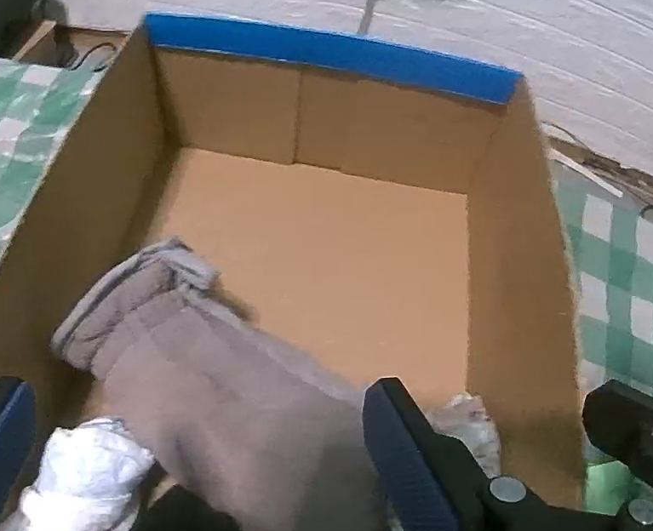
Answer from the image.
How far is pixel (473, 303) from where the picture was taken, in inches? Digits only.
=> 12.2
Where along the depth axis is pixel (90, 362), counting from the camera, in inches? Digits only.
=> 8.5
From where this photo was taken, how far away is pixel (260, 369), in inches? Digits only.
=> 9.2
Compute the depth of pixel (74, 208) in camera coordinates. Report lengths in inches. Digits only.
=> 8.8
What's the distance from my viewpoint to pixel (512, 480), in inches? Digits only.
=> 3.3
